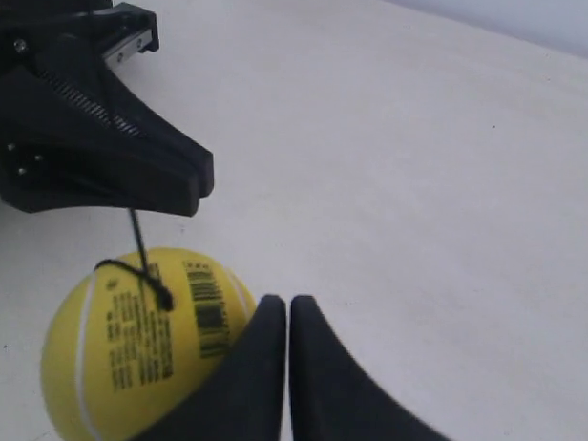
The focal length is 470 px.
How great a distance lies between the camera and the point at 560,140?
13.86 inches

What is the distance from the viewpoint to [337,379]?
80 millimetres

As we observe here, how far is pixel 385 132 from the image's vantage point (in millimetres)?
386

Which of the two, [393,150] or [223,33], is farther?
[223,33]

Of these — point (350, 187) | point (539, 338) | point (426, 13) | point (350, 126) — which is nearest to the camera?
point (539, 338)

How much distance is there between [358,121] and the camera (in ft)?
1.316

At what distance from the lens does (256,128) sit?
0.411 meters

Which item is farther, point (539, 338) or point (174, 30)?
point (174, 30)

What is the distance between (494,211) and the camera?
30.7 centimetres

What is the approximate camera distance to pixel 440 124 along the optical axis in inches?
15.13

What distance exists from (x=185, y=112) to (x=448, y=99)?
24.1 centimetres

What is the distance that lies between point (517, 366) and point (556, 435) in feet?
0.109

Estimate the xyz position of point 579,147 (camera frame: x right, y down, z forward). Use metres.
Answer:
(0.208, -0.053, 0.344)

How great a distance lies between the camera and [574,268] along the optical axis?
26.9 centimetres

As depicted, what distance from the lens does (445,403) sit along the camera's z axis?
0.224 meters

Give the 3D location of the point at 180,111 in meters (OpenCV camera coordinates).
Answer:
(-0.108, -0.105, 0.448)

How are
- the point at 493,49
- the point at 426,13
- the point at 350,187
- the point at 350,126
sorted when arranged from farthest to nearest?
1. the point at 426,13
2. the point at 493,49
3. the point at 350,126
4. the point at 350,187

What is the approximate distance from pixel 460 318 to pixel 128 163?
18.8 centimetres

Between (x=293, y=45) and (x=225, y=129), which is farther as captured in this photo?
(x=293, y=45)

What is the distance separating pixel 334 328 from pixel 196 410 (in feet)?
0.638

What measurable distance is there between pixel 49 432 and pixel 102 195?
0.142 meters

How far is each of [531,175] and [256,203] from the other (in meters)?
0.193

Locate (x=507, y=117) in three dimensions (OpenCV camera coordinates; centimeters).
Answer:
(17.2, -8.3, 38.1)
